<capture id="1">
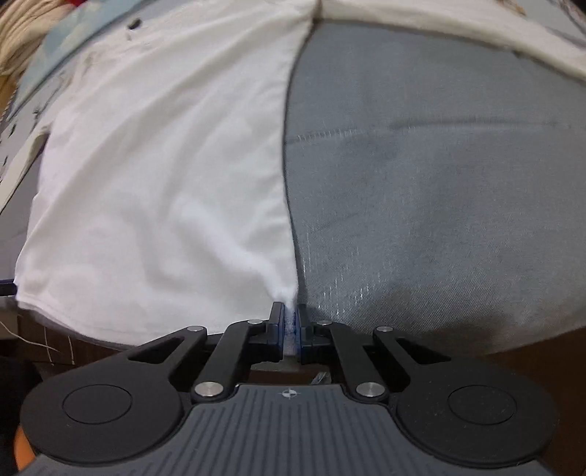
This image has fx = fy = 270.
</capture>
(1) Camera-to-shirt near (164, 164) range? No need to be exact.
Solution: 0.24 m.
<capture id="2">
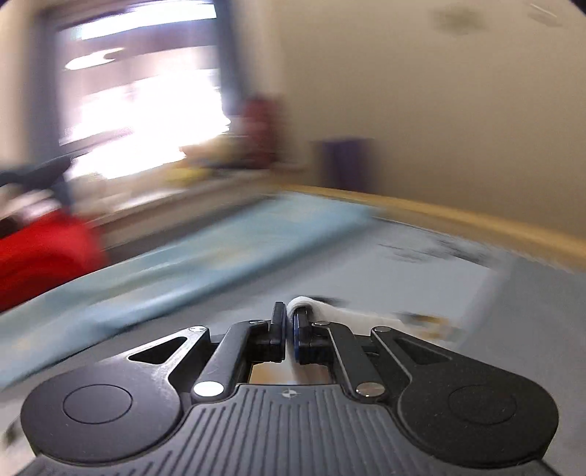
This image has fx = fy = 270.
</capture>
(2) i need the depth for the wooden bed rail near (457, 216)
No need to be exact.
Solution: 0.58 m.
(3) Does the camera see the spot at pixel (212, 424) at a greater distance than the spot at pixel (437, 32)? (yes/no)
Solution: No.
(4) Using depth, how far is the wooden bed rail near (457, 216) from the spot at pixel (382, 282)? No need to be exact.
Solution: 0.29 m.
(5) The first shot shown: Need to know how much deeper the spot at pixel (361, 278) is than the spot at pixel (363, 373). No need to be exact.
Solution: 0.11 m.
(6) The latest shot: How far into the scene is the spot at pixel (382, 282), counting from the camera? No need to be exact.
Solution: 0.48 m.
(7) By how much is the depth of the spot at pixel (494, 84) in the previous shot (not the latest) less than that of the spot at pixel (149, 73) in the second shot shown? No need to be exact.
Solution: 1.37 m.
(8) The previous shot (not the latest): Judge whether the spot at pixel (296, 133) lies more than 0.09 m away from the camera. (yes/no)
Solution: Yes.
